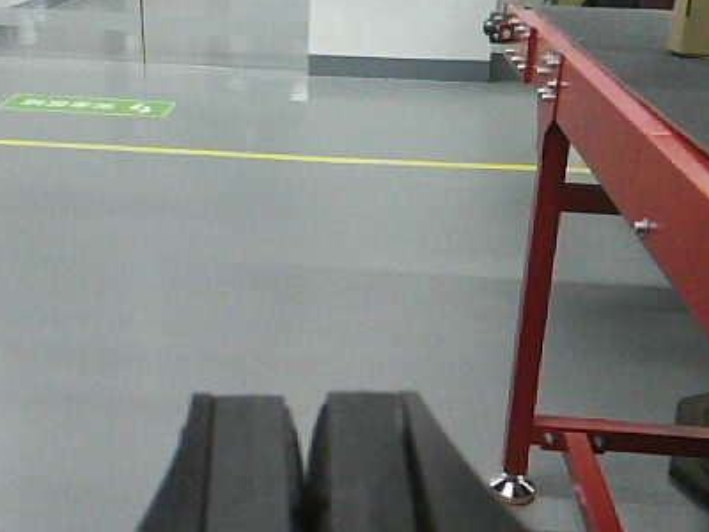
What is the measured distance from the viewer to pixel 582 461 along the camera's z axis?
1421 millimetres

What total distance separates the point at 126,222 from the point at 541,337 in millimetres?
1485

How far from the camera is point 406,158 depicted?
3.205 metres

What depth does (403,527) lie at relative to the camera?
95 mm

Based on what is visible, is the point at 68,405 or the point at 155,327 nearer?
the point at 68,405

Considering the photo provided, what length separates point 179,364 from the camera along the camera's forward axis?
72.63 inches

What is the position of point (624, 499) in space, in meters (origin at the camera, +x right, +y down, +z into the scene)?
(0.453, 0.391, 1.545)

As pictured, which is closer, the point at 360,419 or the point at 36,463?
the point at 360,419

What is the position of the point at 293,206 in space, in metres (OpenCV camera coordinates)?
(-0.189, -0.185, 2.712)

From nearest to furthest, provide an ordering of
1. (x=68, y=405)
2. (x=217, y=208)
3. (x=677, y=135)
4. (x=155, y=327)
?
(x=677, y=135)
(x=68, y=405)
(x=155, y=327)
(x=217, y=208)

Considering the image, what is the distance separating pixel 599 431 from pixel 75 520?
86.1cm

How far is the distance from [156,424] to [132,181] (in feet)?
4.538

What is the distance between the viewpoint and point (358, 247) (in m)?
2.438

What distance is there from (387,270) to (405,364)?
1.531ft

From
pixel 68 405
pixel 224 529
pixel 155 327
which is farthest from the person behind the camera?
pixel 155 327

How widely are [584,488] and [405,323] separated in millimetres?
759

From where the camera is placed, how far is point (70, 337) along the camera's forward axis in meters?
1.926

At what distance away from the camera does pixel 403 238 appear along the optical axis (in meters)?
2.517

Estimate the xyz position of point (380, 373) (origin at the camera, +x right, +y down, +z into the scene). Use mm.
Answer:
(53, 224, 1860)

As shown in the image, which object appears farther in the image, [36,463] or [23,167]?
[23,167]

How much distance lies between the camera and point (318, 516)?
0.096 meters

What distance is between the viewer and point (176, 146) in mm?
3239

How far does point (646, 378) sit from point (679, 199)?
121.5 centimetres
